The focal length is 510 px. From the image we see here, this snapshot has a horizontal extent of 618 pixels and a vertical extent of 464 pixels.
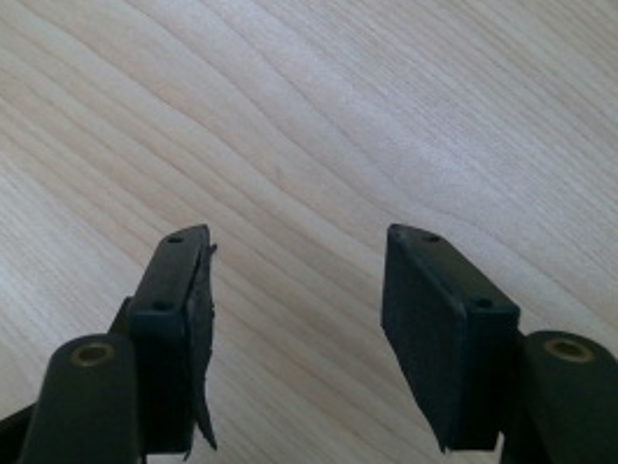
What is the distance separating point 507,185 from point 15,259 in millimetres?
148

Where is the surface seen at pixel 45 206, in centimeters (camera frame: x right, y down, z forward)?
(-7.9, -0.8, 14.4)

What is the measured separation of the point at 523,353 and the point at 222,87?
0.115 m

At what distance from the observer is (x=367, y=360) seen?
0.148m

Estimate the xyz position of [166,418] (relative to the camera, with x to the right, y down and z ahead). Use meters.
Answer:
(-0.021, 0.027, 0.072)

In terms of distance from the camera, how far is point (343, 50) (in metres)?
0.157

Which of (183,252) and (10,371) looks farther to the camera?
(10,371)

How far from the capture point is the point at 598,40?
6.45 inches

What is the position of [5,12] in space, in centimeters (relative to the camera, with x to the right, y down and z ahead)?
(-9.5, -6.9, 14.9)

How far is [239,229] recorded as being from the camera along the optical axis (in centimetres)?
14.9

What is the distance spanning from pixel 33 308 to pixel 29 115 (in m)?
0.059

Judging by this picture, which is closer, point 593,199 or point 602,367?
point 602,367

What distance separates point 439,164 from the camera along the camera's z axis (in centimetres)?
15.6

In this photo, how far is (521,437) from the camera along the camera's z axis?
70 millimetres

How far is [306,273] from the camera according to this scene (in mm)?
149

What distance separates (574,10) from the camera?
0.539 feet

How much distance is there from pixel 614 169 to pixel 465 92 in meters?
0.049

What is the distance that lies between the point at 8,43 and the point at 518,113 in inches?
6.23

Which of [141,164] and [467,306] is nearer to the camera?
[467,306]

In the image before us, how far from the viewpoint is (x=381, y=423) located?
0.147m
